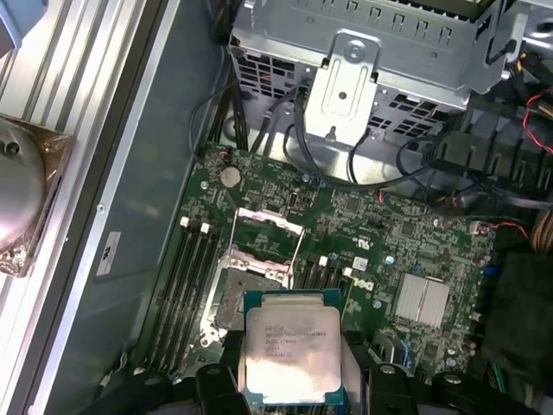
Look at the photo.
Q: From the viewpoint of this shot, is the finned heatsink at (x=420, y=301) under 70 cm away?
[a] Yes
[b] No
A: a
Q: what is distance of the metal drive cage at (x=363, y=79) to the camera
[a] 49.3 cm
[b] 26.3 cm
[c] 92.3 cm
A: b
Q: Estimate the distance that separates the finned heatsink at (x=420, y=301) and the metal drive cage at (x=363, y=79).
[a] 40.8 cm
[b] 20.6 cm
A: b
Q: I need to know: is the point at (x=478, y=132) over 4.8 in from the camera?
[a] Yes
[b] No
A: a
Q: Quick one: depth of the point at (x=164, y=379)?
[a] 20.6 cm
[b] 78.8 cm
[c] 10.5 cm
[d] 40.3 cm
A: c
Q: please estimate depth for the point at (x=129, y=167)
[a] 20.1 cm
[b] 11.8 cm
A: a
